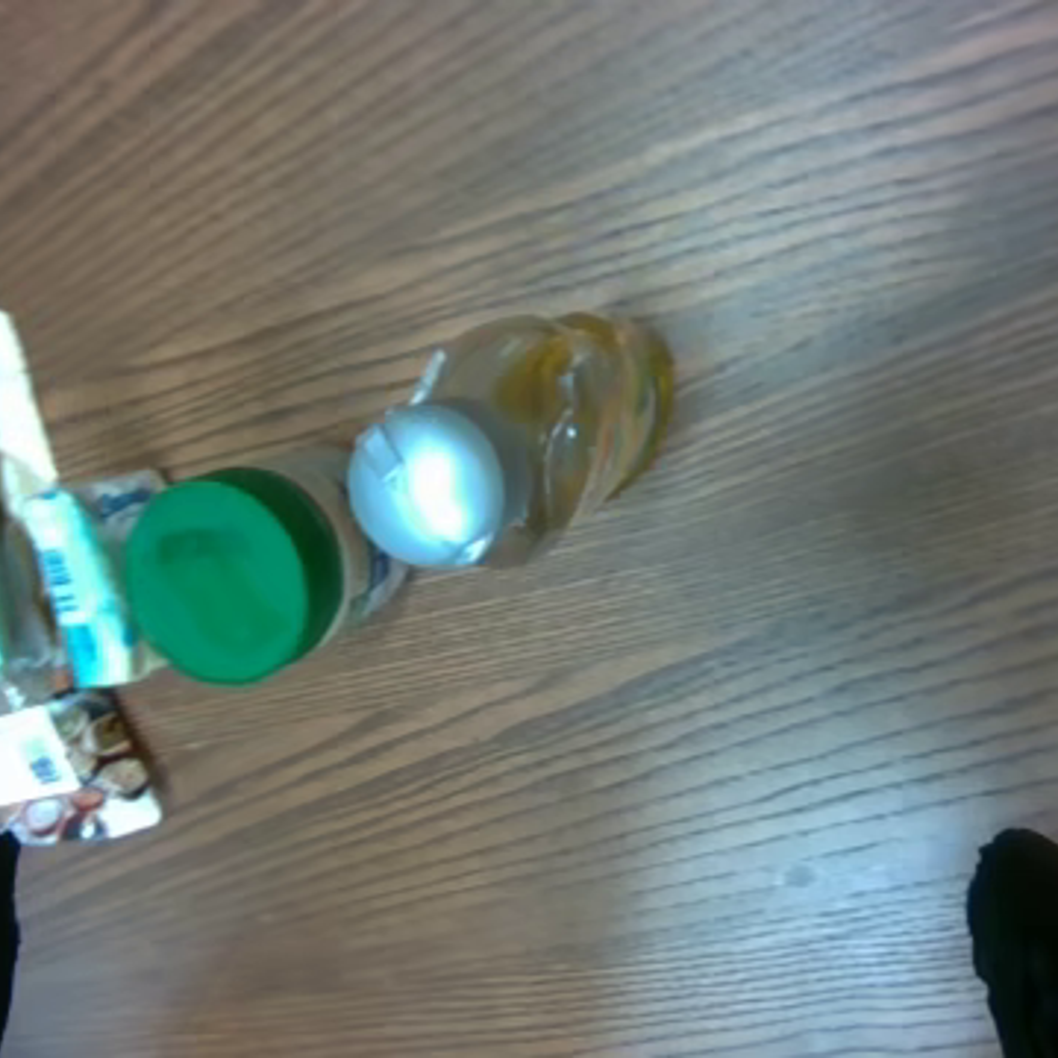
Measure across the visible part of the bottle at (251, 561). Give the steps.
Real span: about 6.1 cm
Edges: (207, 477), (302, 656)
Span in the image = sqrt((302 - 207)^2 + (656 - 477)^2) = 203 px
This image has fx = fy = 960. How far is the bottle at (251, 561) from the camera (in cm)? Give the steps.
Distance = focal length * real span / span in the image = 960 * 6.1 / 203 = 28.8 cm
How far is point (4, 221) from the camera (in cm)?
38.7
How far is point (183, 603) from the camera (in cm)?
29.7
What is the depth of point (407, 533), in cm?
17.7
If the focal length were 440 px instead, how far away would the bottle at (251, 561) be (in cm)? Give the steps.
Distance = focal length * real span / span in the image = 440 * 6.1 / 203 = 13.2 cm
